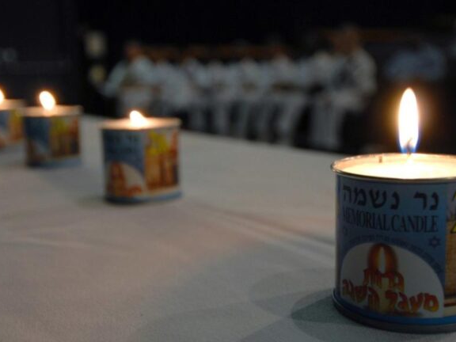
the lit candle flame located at 408,122 depth value: 35.9 centimetres.
depth to the candle tin rim located at 434,180: 30.6 centimetres.
farther target (the memorial candle located at 412,236, the spot at 168,146): The spot at 168,146.
the white candle wax located at 412,166 z distance from camera: 35.1 centimetres.
direct distance the lit candle flame located at 408,122–the candle tin rim located at 434,180: 5.7 centimetres.
